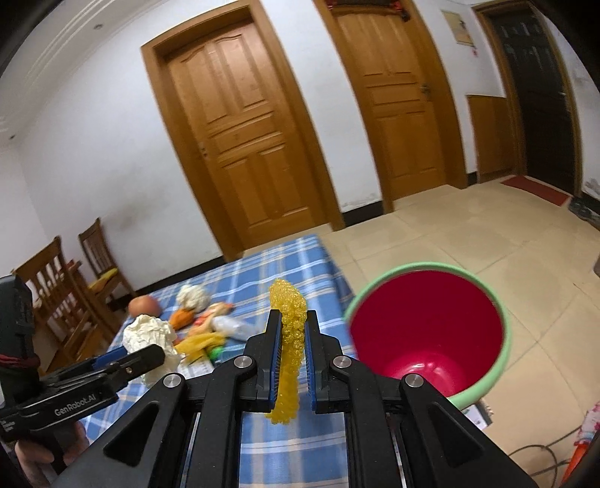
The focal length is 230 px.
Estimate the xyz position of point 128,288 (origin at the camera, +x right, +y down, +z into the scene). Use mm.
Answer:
(-1477, 275, 1658)

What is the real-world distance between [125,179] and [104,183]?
239mm

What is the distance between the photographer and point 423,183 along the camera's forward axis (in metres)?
1.86

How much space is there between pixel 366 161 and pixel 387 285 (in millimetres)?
1461

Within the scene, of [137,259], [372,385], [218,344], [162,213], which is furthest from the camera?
[137,259]

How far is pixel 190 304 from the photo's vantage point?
1.295 ft

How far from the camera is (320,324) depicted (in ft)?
0.96

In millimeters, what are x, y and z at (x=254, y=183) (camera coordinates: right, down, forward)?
(-329, -587, 1777)

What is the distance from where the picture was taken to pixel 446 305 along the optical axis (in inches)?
12.97

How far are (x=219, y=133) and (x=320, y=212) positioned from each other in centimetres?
106.0

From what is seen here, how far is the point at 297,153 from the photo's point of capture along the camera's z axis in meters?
1.68

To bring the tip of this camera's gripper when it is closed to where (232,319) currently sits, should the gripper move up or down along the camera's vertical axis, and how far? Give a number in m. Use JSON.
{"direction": "down", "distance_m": 0.051}

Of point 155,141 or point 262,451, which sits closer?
point 262,451

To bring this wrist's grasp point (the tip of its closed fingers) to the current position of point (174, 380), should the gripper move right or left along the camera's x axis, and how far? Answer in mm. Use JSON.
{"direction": "left", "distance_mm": 42}

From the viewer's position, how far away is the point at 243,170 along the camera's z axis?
172.0 cm

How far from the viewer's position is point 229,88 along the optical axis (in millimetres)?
1386

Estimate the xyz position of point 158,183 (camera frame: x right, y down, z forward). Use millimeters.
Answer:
(-1018, -550, 1457)

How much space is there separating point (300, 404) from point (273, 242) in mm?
1796

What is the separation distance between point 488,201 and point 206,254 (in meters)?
2.37

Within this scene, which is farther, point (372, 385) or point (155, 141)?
point (155, 141)

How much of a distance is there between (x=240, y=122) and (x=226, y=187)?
547 mm

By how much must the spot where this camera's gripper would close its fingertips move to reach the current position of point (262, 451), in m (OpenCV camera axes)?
(-0.033, 0.153, 0.037)

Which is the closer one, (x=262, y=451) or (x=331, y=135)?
(x=262, y=451)

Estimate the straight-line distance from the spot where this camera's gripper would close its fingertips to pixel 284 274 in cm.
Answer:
29.7

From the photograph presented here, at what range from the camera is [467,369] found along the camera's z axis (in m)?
0.31

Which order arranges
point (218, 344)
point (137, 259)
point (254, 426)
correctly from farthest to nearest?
1. point (137, 259)
2. point (218, 344)
3. point (254, 426)

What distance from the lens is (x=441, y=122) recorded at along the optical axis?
1539 mm
